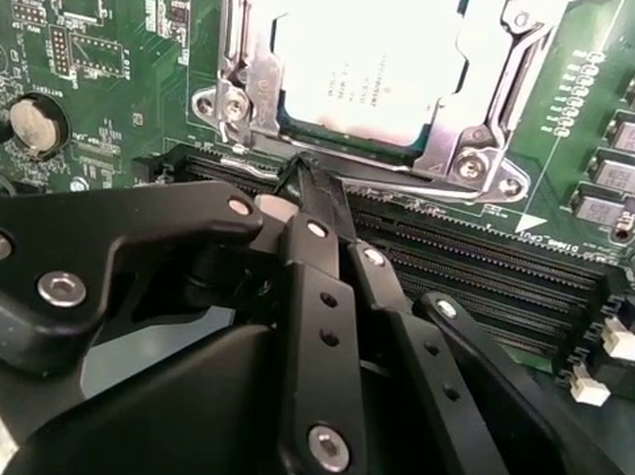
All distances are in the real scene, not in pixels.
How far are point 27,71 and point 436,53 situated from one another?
14.2 cm

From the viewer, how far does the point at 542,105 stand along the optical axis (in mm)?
138

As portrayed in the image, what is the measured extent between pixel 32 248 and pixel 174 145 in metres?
0.108

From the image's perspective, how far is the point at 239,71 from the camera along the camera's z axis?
149mm

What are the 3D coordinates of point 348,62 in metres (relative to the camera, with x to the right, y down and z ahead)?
(0.008, -0.046, 0.137)

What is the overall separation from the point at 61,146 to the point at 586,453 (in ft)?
0.609

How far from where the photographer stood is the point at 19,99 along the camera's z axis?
0.584 ft

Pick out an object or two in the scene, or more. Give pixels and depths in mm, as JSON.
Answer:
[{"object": "cpu", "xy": [372, 61], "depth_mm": 135}, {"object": "green motherboard", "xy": [107, 7], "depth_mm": 155}]

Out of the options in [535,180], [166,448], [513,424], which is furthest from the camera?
[535,180]

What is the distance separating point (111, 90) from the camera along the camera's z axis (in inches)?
6.74

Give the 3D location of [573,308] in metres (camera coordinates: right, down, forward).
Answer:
(0.076, 0.021, 0.163)

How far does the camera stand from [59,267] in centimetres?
7.3

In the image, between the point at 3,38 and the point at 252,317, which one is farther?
the point at 3,38

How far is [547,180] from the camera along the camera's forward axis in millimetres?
148

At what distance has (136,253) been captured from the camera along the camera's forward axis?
90mm

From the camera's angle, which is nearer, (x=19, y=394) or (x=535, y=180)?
(x=19, y=394)

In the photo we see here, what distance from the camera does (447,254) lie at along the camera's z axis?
16.7 cm

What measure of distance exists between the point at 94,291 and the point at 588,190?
0.127 m
